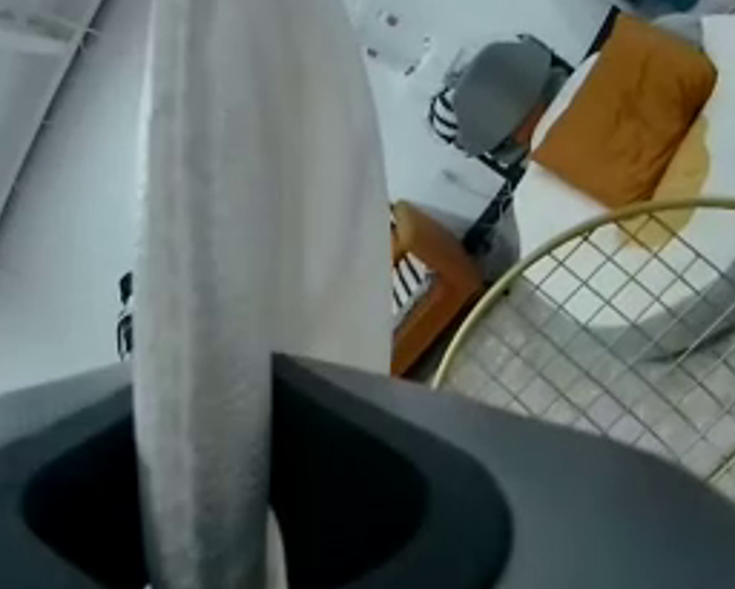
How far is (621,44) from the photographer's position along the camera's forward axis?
45.84 inches

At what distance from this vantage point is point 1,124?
2.078 meters

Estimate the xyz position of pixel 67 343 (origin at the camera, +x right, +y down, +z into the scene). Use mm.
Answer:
(-2250, 525, 2956)

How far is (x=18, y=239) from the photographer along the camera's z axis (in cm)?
261.8

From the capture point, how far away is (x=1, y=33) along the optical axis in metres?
1.373

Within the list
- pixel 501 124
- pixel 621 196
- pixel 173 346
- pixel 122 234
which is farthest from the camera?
pixel 122 234

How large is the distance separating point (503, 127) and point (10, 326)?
3.407m

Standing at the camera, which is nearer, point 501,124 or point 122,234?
point 501,124

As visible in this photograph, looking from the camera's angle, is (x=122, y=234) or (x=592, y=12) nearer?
(x=592, y=12)

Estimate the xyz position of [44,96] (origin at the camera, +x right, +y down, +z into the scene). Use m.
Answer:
(-2.038, -1.163, 2.044)

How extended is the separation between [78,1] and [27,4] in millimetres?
349

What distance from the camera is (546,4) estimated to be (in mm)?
2075

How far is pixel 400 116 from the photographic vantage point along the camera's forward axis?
231.1 centimetres

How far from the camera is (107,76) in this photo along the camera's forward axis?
215.7 cm

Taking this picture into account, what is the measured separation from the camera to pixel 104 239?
2.610 m

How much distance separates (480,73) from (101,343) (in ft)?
9.998

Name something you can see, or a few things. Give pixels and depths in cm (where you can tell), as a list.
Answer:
- orange seat [627, 104]: 118.2 cm
- cushion [231, 257]

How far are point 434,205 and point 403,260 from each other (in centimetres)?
46.7
